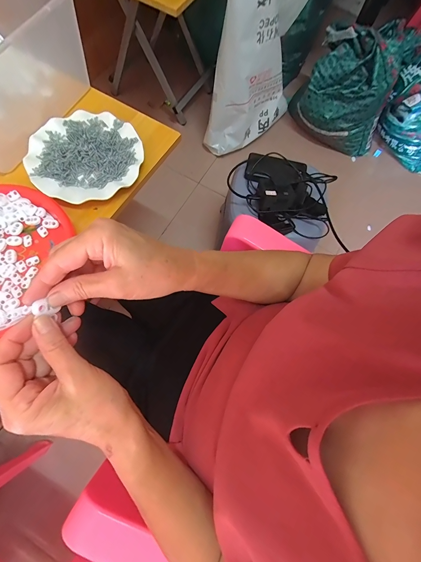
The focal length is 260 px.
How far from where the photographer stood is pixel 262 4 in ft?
2.157

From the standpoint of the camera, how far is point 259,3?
0.655 meters

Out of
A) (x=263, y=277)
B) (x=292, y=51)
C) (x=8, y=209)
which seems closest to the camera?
(x=263, y=277)

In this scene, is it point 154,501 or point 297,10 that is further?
point 297,10

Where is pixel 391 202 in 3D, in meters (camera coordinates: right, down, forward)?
(0.816, -0.353, 1.174)

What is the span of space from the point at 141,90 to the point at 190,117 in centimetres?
20.3

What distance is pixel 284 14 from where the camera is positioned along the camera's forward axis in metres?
0.803

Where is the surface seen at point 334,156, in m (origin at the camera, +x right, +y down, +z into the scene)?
(0.506, -0.511, 1.066)

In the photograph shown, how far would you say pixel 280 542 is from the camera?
18.6 centimetres

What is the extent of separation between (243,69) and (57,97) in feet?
1.842

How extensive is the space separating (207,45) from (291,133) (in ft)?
1.442

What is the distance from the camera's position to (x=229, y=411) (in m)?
0.271

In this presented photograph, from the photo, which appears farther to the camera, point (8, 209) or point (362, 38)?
point (362, 38)

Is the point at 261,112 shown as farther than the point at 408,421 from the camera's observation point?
Yes

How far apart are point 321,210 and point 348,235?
2.878ft

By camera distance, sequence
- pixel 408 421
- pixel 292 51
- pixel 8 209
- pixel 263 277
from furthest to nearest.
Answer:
pixel 292 51
pixel 8 209
pixel 263 277
pixel 408 421

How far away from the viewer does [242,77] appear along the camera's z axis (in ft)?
2.606

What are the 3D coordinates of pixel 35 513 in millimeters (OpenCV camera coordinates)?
(-473, 626, 704)

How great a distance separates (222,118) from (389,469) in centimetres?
100.8

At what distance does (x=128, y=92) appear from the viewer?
1029mm

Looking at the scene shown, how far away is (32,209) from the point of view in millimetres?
406

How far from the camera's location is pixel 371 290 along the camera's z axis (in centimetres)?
23.3

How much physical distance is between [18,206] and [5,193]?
26 millimetres
